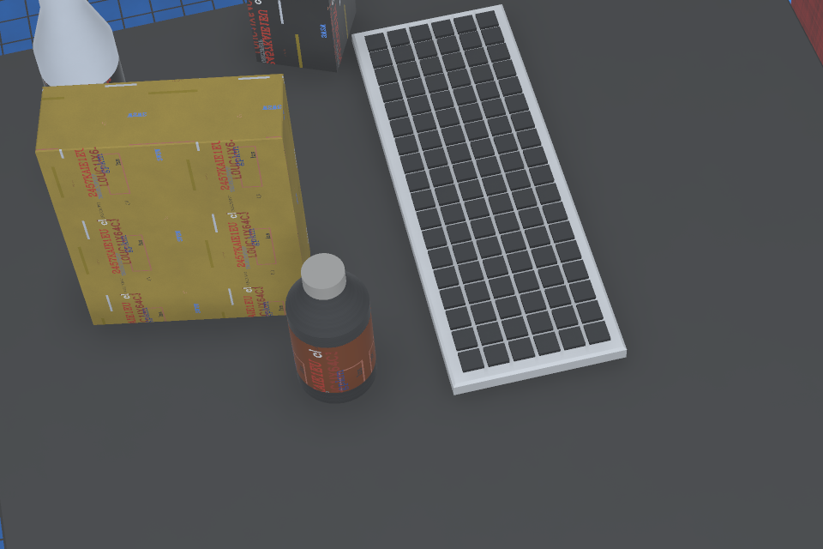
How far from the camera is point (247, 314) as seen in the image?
4.426ft

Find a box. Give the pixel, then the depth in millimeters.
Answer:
(176, 196), 1230 millimeters

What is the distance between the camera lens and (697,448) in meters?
1.271

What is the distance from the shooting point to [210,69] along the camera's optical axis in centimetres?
150.0

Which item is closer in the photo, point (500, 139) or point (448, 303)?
point (448, 303)

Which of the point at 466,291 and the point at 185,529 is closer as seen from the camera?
the point at 185,529

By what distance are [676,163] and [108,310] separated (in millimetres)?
458

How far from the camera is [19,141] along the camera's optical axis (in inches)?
57.62

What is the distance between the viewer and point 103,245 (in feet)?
4.177

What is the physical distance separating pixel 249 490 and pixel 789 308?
1.384 ft

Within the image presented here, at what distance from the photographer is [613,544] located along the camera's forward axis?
123.0 centimetres

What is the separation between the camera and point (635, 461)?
1.267 m

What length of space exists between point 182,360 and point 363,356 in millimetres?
149

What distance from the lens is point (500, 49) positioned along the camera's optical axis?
1.476m

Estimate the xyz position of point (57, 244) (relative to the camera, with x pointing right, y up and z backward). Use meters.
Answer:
(-0.277, 0.024, -1.401)

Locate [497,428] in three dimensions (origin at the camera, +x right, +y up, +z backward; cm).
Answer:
(6.2, -11.0, -128.7)

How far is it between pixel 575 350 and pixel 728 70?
1.024 ft

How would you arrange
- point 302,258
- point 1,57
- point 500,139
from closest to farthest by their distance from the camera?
point 302,258, point 500,139, point 1,57
